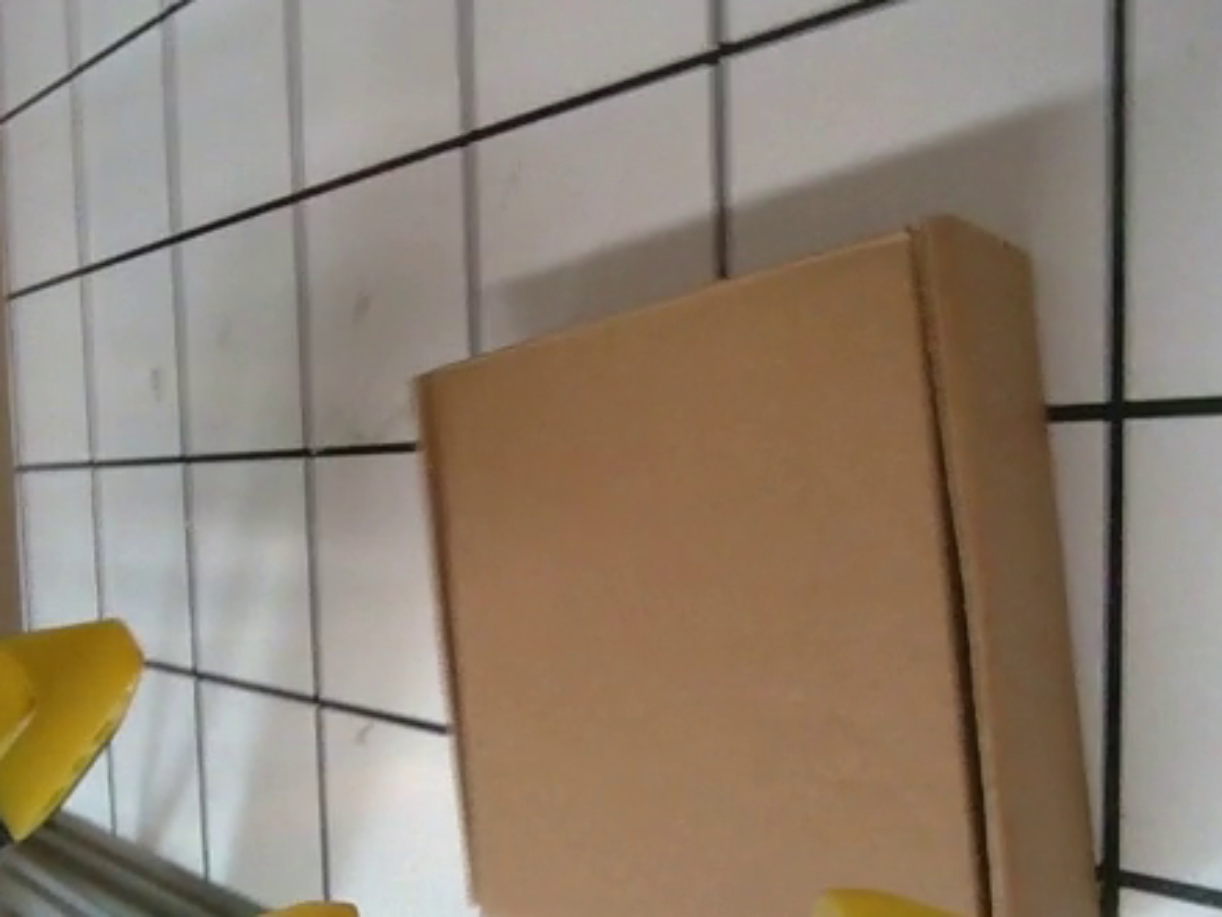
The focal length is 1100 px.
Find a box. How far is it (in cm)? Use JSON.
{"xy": [746, 524], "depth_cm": 23.4}
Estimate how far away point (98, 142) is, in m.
0.54
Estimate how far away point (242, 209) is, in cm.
45.7
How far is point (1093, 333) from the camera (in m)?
0.23
